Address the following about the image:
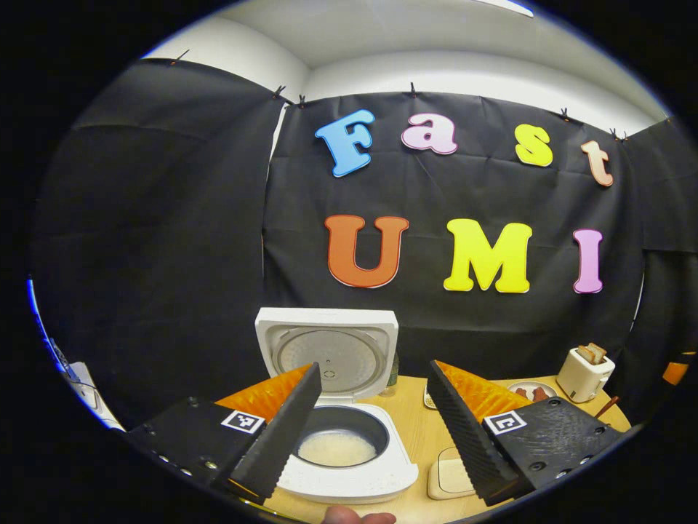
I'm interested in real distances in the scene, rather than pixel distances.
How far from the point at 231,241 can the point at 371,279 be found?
542 mm

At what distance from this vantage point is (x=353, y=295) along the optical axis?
854 mm

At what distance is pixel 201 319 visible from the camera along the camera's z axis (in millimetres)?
671

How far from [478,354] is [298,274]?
0.780 m

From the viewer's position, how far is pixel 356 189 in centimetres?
83.9

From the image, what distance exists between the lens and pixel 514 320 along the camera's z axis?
670 mm

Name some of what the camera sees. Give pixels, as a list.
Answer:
- beige dish (451, 479)

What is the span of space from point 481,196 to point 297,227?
2.319 feet

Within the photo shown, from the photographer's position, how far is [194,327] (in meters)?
0.643

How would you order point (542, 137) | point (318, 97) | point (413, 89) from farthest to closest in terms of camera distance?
point (318, 97)
point (413, 89)
point (542, 137)

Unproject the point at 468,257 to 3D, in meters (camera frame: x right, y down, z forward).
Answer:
(0.416, -0.020, 0.734)

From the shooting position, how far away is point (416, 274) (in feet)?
2.595

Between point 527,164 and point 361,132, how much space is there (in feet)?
2.218

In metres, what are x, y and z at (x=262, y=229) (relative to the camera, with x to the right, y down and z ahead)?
(-0.363, -0.150, 0.909)

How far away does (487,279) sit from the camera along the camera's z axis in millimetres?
711

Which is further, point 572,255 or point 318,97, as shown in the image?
point 318,97

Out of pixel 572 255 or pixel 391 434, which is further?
pixel 572 255

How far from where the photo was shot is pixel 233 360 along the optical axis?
755 mm
